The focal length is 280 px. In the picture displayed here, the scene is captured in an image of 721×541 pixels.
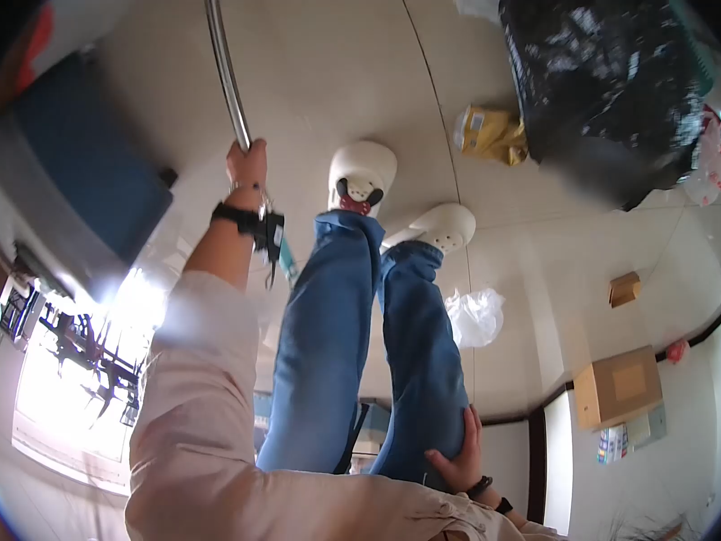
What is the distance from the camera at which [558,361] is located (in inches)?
60.88

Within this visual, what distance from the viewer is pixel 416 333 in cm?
45.6

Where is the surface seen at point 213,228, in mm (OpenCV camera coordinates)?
(-169, -50, 284)

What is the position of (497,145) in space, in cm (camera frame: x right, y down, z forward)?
(23.4, -21.7, 39.9)

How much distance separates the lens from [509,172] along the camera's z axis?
43.9 cm

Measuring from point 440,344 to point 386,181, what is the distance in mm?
300

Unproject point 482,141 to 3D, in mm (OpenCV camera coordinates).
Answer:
(203, -219, 396)

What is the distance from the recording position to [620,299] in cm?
60.6

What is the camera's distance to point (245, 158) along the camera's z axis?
1.091 feet

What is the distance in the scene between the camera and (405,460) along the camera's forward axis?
349 mm

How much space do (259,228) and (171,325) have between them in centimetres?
18.0

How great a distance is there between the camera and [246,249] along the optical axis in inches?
12.18

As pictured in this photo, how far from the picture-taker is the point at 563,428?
4.086 feet

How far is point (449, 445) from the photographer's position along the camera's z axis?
32.8cm

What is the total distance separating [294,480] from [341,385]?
175 millimetres

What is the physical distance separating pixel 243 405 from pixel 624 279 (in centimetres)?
103.7
